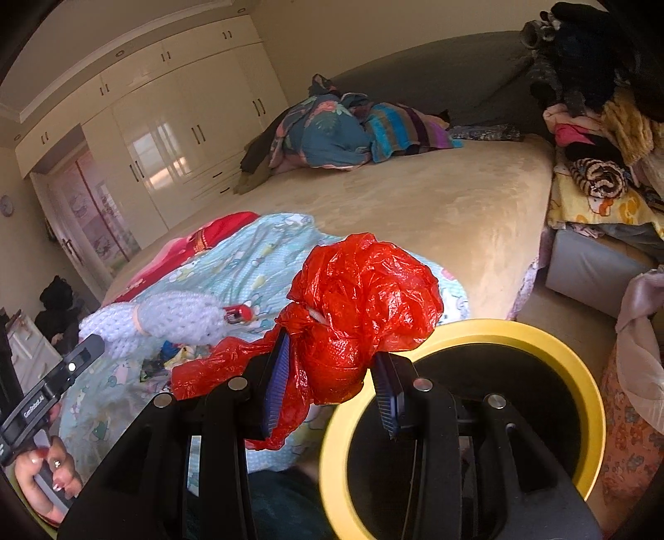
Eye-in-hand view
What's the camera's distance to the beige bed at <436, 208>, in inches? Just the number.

21.2

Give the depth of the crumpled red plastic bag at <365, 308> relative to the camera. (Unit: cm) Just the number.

9.7

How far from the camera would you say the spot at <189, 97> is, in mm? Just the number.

2029

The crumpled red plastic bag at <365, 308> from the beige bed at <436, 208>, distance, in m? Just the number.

0.523

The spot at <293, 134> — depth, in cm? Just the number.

125.3

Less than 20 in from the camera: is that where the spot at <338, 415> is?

Yes.

